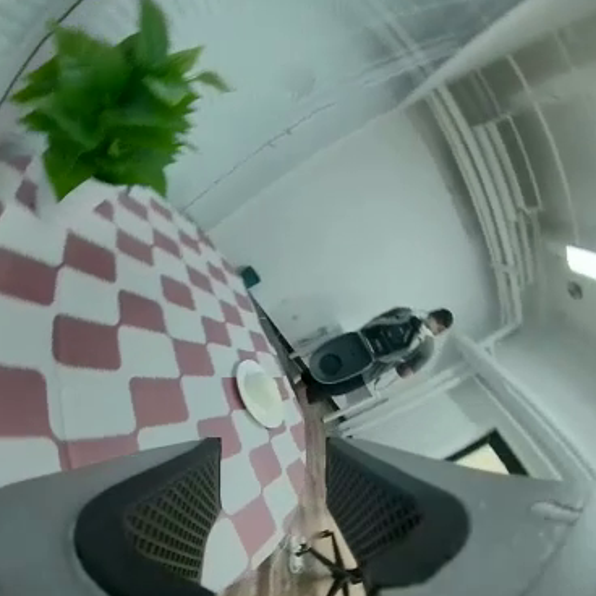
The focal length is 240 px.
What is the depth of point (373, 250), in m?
2.61
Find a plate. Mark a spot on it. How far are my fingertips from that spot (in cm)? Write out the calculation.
Where the fingertips would meet: at (298, 435), depth ~ 11.0 cm
Plate: at (259, 394), depth ~ 51.6 cm
Forward = object depth - fingertip depth = 51.6 - 11.0 = 40.6 cm
Right of the fingertips ~ -5.4 cm
Down from the fingertips ~ 10.0 cm
Straight-line distance = sqrt(forward**2 + right**2 + down**2) = sqrt(40.6**2 + (-5.4)**2 + 10.0**2) = 42.2 cm
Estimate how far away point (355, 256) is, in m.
2.65
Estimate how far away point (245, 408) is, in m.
0.45
